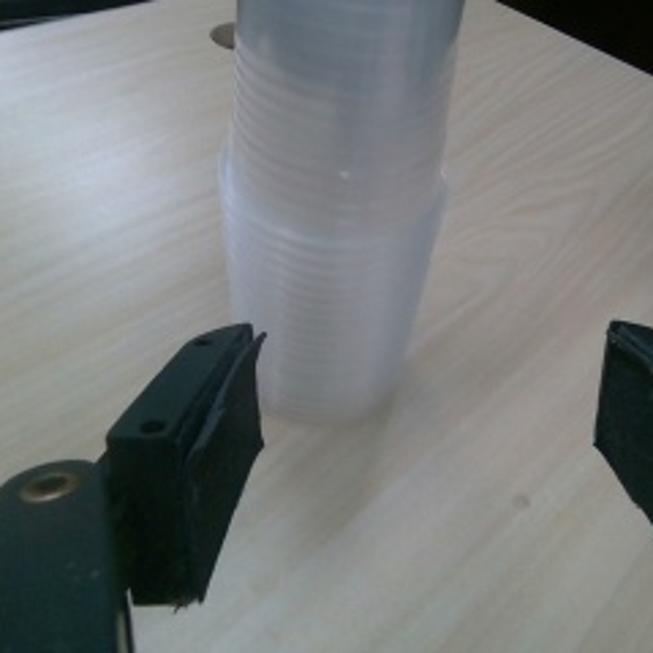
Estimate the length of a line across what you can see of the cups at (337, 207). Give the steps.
True size ~ 6.6 cm
Edge pixels: (221, 196), (438, 217)
Size in pixels = sqrt((438 - 221)**2 + (217 - 196)**2) = 218 px
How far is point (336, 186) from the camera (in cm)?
15.8
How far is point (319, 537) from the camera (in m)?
0.206
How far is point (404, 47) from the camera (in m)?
0.136
